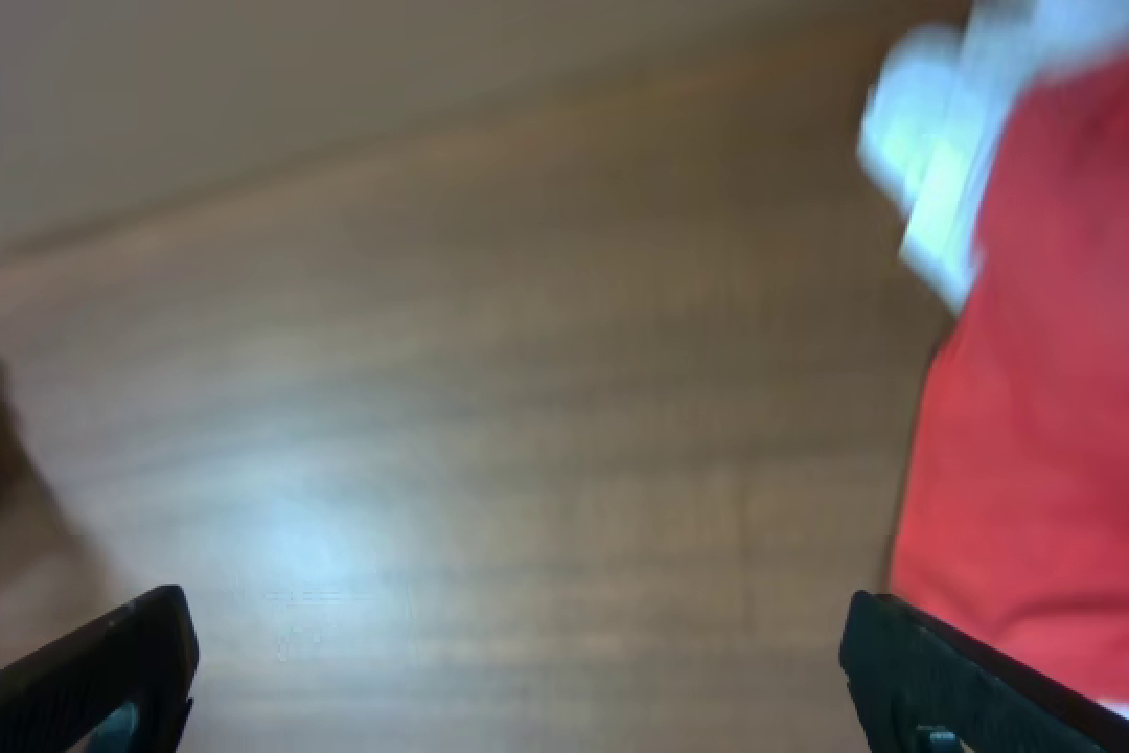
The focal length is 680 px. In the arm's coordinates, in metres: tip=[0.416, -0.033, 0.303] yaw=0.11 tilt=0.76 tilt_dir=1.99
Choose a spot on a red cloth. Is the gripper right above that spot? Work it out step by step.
Red cloth: at (1052, 534)
Going straight down, the gripper lands at: (687, 586)
Gap right in the picture ≈ 0.180 m
Gap up in the picture ≈ 0.027 m
Picture right, in the arm's axes = (cos(yaw), sin(yaw)) = (cos(0.11), sin(0.11)) = (0.994, 0.110)
Picture up, in the arm's axes = (-sin(yaw), cos(yaw)) = (-0.110, 0.994)
Move = gap right × picture right + gap up × picture up = 0.180 × (0.994, 0.110) + 0.027 × (-0.110, 0.994) = (0.176, 0.047) m
New position = tip + move = (0.416, -0.033) + (0.176, 0.047) = (0.592, 0.014) m
Distance to move = √(0.176² + 0.047²) = 0.182 m
Lined up (within 0.02 m)? 0.182 ≥ 0.02, so no
